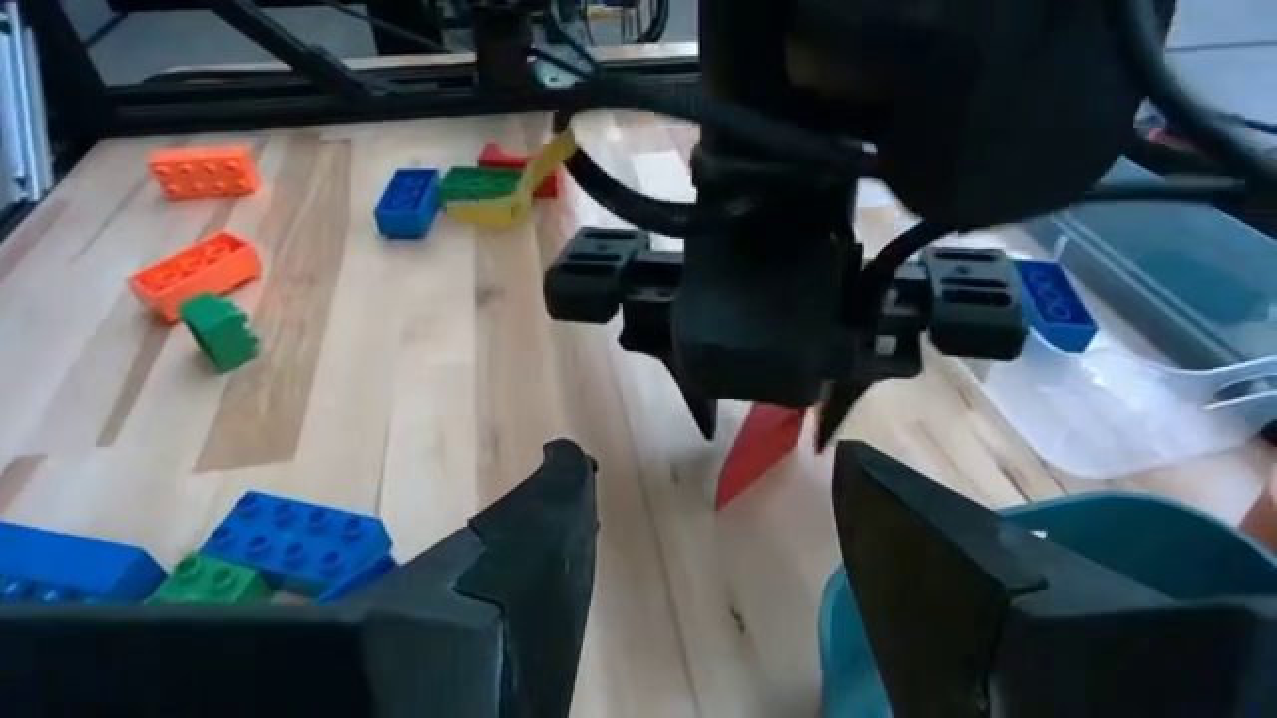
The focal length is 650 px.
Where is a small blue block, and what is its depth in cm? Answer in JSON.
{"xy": [406, 210], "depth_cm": 44.7}
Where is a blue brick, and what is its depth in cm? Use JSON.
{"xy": [308, 541], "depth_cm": 26.0}
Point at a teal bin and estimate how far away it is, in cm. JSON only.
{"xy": [1138, 531], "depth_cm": 21.5}
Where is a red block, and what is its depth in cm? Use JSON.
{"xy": [773, 421], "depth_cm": 30.0}
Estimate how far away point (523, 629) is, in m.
0.071
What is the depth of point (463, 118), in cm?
61.2
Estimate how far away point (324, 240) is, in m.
0.455
